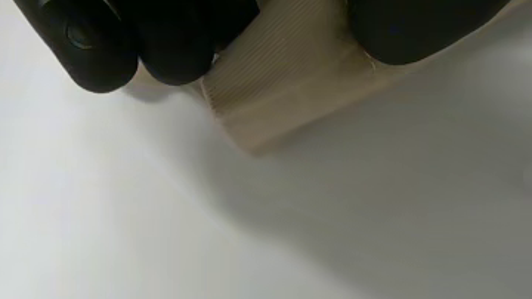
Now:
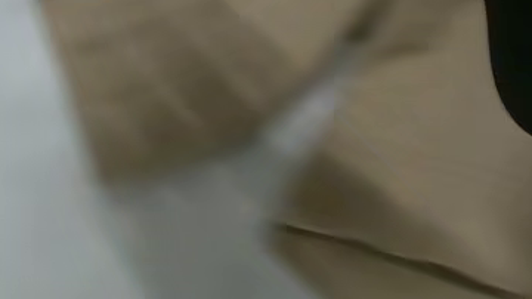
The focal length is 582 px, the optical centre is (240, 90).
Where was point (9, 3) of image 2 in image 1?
[76, 106]
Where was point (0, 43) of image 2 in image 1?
[80, 172]
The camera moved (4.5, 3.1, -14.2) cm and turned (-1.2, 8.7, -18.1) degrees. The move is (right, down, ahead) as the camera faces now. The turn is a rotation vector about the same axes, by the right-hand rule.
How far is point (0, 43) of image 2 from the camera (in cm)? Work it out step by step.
Match in image 1: (80, 172)
Lens distortion: small
Without the rotation = (80, 172) rotated by (1.2, -8.7, 18.1) degrees = (-35, 93)
Disparity in y = 93 - 43 = 50 px
Pixels from centre = 93 - 90 = 3 px
Depth = (focal length · move down - pixels from centre · move ahead) / disparity = (582 · 3.1 - 3 · (-14.2)) / 50 = (1804.2 - (-42.6)) / 50 = 1846.8 / 50 = 36.9 cm
